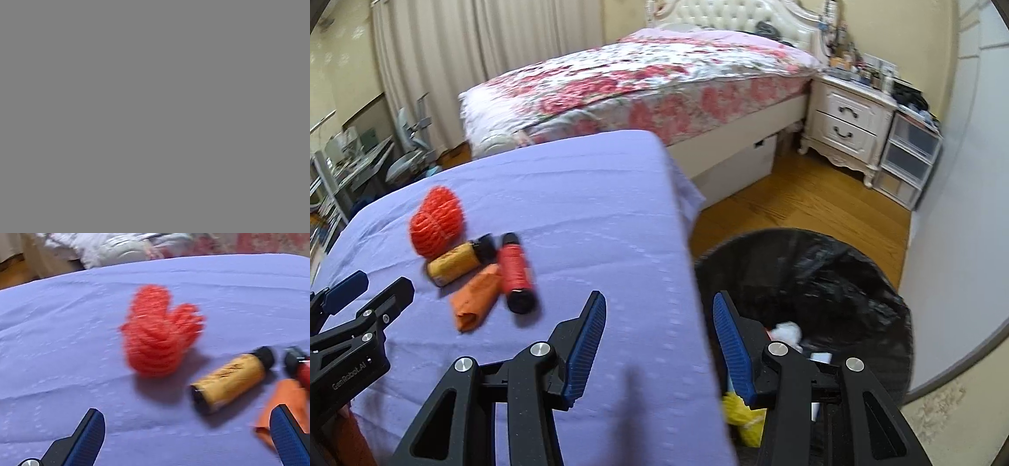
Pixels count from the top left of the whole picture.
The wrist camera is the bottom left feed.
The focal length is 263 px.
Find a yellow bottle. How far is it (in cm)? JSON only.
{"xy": [232, 379], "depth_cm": 17.4}
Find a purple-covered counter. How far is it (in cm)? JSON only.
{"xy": [11, 399], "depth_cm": 19.0}
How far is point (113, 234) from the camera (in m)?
0.477
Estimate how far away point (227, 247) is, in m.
0.648
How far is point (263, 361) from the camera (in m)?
0.189
